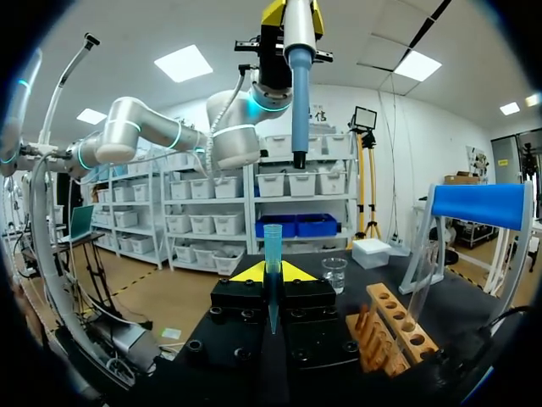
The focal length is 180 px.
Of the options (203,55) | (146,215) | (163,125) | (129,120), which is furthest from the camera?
(146,215)

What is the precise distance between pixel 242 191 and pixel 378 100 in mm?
2551

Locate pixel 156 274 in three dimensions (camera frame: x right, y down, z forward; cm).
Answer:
(-156.9, 101.3, 182.9)

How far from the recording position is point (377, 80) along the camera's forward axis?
1953 millimetres

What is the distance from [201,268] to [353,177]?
2.227m

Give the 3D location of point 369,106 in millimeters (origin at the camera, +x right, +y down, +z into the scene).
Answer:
(1481, -1422, 2237)

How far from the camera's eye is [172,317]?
1.091 metres

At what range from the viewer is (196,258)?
2116mm

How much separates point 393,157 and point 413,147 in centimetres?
53.7

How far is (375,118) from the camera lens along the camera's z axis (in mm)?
1533

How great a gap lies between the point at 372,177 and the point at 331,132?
86.0cm

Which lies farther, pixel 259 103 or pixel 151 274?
pixel 151 274

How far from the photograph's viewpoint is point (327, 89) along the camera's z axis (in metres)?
2.290

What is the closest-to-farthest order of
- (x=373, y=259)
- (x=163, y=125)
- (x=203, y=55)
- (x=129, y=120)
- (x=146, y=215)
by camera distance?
(x=129, y=120) → (x=163, y=125) → (x=373, y=259) → (x=203, y=55) → (x=146, y=215)

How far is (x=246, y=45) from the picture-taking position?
173 millimetres

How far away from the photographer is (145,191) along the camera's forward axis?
2015mm

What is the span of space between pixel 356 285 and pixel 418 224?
8.813 ft

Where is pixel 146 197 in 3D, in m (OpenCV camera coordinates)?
(-1.789, -0.009, 2.044)

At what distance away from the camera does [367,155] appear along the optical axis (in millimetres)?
2246

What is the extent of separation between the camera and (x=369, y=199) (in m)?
2.249

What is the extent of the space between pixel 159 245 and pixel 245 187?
168.0cm

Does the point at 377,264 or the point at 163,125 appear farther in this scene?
the point at 377,264

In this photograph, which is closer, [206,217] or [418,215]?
[206,217]
